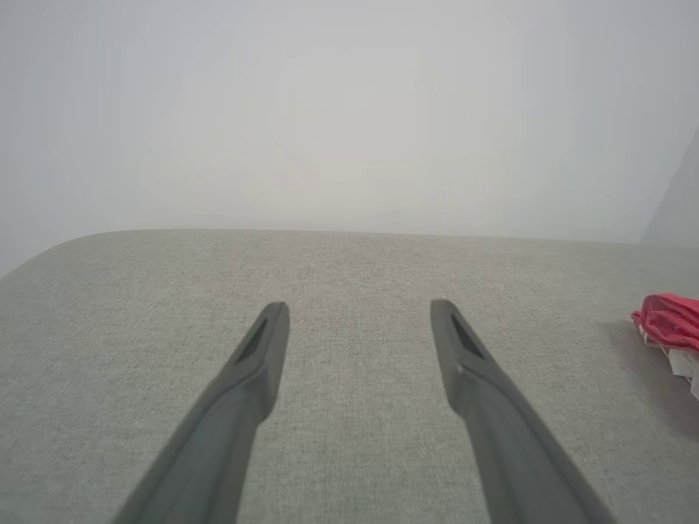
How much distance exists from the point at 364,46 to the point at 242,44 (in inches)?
6.51

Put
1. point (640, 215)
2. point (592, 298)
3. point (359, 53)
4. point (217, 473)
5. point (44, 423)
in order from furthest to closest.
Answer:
point (640, 215), point (359, 53), point (592, 298), point (44, 423), point (217, 473)

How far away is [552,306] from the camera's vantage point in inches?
11.84

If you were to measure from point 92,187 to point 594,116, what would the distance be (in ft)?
2.708

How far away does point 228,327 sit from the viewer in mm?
274

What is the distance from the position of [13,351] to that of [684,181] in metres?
0.972

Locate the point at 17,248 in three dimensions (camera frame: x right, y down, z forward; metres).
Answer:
(-0.568, -0.023, 0.604)

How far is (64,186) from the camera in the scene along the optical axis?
557 millimetres

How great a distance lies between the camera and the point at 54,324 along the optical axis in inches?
11.06

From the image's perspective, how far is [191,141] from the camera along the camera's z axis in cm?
53.4

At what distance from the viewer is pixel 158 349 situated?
25.7 cm

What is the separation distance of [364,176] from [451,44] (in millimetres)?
229

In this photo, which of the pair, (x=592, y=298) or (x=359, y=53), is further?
(x=359, y=53)

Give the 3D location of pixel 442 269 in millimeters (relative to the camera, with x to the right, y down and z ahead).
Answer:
(89, 6, 339)

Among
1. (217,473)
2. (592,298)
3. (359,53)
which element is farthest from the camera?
(359,53)

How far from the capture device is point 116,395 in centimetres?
22.4

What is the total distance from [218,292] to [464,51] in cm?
46.9

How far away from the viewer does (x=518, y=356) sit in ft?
0.826

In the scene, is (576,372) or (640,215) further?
(640,215)

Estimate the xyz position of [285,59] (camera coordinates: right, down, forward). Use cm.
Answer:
(-9.1, -28.4, 48.1)

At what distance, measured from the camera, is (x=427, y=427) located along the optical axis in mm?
202

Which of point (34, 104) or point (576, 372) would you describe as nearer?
point (576, 372)

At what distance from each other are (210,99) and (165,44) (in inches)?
3.31
